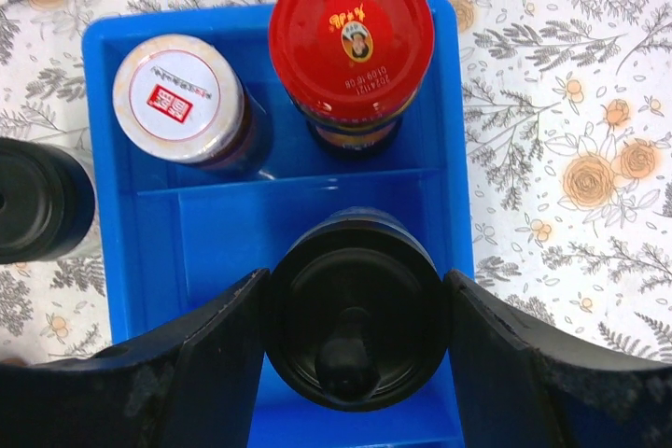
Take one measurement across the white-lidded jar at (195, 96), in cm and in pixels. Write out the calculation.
Actual size ≈ 5.9 cm
Edge pixels: (181, 162), (208, 44)
Apparent size = √((208 - 181)² + (162 - 44)²) = 121 px
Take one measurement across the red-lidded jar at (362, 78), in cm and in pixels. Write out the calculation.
Actual size ≈ 5.6 cm
Edge pixels: (280, 78), (422, 78)
Apparent size = 422 - 280 = 142 px
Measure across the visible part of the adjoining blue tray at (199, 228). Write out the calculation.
Actual size ≈ 19.6 cm
Edge pixels: (98, 181), (464, 146)
Apparent size = √((464 - 98)² + (181 - 146)²) = 368 px
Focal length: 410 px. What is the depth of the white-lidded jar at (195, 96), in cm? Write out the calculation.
Depth = focal length × actual size / apparent size = 410 × 5.9 / 121 = 20.0 cm
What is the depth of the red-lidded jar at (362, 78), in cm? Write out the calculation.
Depth = focal length × actual size / apparent size = 410 × 5.6 / 142 = 16.2 cm
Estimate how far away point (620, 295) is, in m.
0.31
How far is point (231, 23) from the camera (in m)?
0.21
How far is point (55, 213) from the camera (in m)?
0.19
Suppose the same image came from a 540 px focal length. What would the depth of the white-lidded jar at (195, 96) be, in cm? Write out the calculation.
Depth = focal length × actual size / apparent size = 540 × 5.9 / 121 = 26.3 cm
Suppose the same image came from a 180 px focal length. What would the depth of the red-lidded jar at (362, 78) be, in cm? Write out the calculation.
Depth = focal length × actual size / apparent size = 180 × 5.6 / 142 = 7.1 cm
